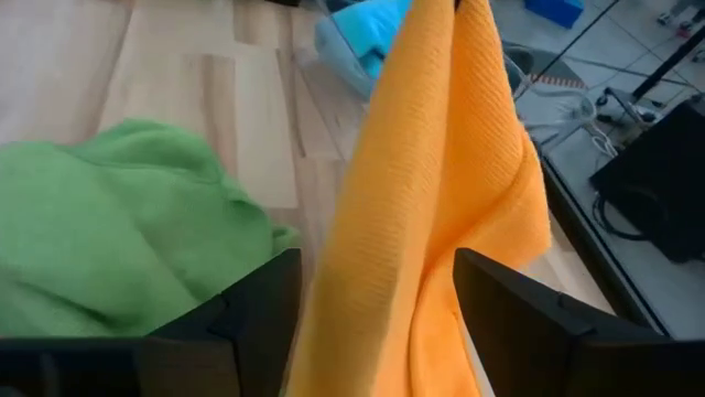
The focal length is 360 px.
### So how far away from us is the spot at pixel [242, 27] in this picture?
Estimated at 38.0 centimetres.

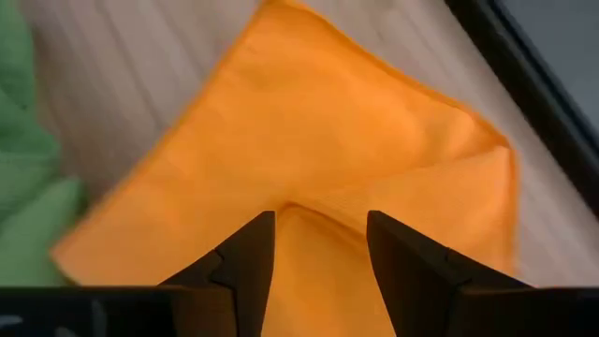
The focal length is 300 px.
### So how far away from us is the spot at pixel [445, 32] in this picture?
Estimated at 22.5 centimetres.

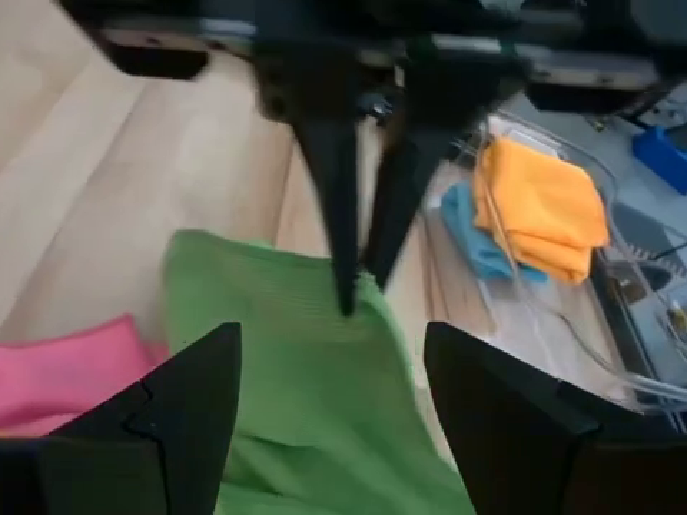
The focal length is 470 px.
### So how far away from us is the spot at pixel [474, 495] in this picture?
Estimated at 8.7 centimetres.

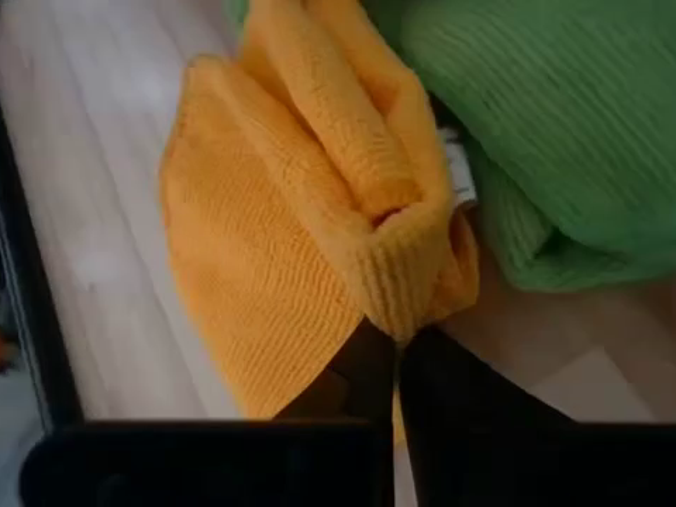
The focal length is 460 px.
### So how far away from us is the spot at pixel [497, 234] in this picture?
Estimated at 10.8 centimetres.

